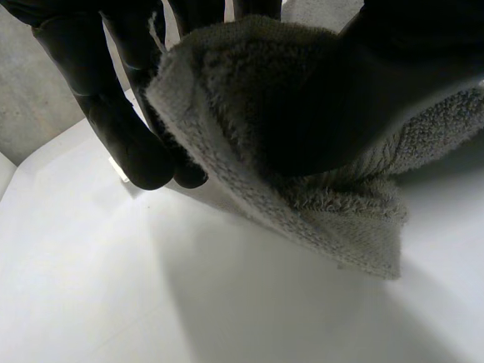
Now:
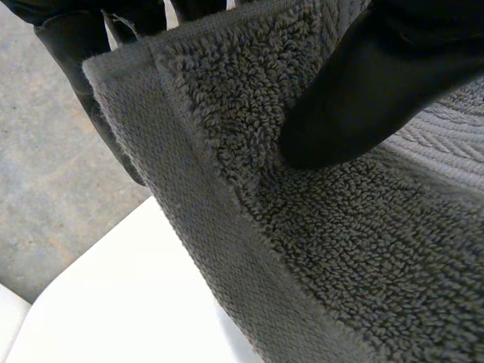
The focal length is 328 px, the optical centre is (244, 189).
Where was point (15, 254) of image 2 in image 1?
[3, 121]
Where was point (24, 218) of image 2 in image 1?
[13, 90]
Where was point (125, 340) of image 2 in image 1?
[106, 166]
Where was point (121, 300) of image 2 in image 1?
[101, 150]
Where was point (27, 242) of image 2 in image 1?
[14, 113]
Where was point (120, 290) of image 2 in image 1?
[100, 145]
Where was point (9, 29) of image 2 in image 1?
out of view
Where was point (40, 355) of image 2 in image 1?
[35, 186]
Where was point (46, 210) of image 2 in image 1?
[33, 86]
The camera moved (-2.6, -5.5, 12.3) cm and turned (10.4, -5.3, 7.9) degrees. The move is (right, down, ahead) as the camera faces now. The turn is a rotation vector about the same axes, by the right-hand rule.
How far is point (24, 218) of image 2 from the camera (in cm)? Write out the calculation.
Match in image 1: (13, 90)
Lens distortion: small
Corrected for the turn = (13, 90) rotated by (-10.4, 5.3, -7.9) degrees = (55, 183)
Disparity in y = 183 - 218 = -35 px
Pixels from centre = 183 - 189 = -6 px
Depth = (focal length × move down - pixels from centre × move ahead) / disparity = (328 × (-5.5) - (-6) × 12.3) / (-35) = (-1804 - (-73.8)) / (-35) = -1730.2 / (-35) = 49.4 cm
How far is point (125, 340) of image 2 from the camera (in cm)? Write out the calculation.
Match in image 1: (106, 166)
Lens distortion: small
Corrected for the turn = (106, 166) rotated by (-10.4, 5.3, -7.9) degrees = (142, 242)
Disparity in y = 242 - 340 = -98 px
Pixels from centre = 242 - 189 = 53 px
Depth = (focal length × move down - pixels from centre × move ahead) / disparity = (328 × (-5.5) - 53 × 12.3) / (-98) = (-1804 - 651.9) / (-98) = -2455.9 / (-98) = 25.1 cm
